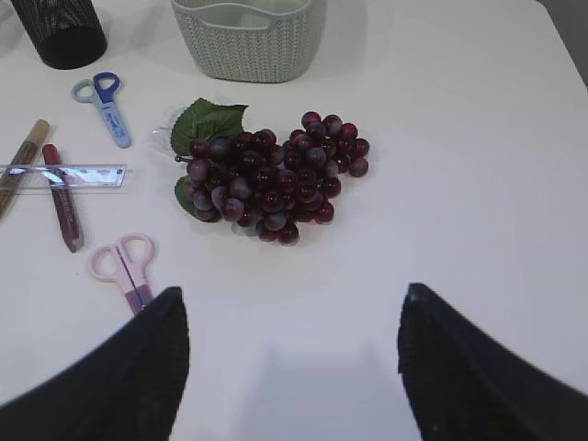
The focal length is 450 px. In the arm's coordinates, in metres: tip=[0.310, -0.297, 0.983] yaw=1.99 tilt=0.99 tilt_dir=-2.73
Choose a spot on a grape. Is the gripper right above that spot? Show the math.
Grape: pixel (271, 175)
Where the gripper would land: (285, 413)
Gap right in the picture ≈ -0.010 m
Gap up in the picture ≈ 0.161 m
Picture right, in the arm's axes = (cos(yaw), sin(yaw)) = (cos(1.99), sin(1.99)) = (-0.407, 0.913)
Picture up, in the arm's axes = (-sin(yaw), cos(yaw)) = (-0.913, -0.407)
Move = gap right · picture right + gap up · picture up = -0.010 · (-0.407, 0.913) + 0.161 · (-0.913, -0.407) = (-0.143, -0.075) m
Goal = tip + move = (0.310, -0.297) + (-0.143, -0.075) = (0.167, -0.372) m
Length of the move = √((-0.143)² + (-0.075)²) = 0.161 m
Lined up (within 0.02 m)? 0.161 ≥ 0.02, so no
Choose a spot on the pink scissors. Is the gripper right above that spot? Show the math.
Pink scissors: pixel (124, 266)
Where the gripper would land: (285, 413)
Gap right in the picture ≈ -0.130 m
Gap up in the picture ≈ 0.113 m
Picture right, in the arm's axes = (cos(yaw), sin(yaw)) = (cos(1.99), sin(1.99)) = (-0.407, 0.913)
Picture up, in the arm's axes = (-sin(yaw), cos(yaw)) = (-0.913, -0.407)
Move = gap right · picture right + gap up · picture up = -0.130 · (-0.407, 0.913) + 0.113 · (-0.913, -0.407) = (-0.050, -0.165) m
Goal = tip + move = (0.310, -0.297) + (-0.050, -0.165) = (0.260, -0.462) m
Length of the move = √((-0.050)² + (-0.165)²) = 0.172 m
Lined up (within 0.02 m)? 0.172 ≥ 0.02, so no
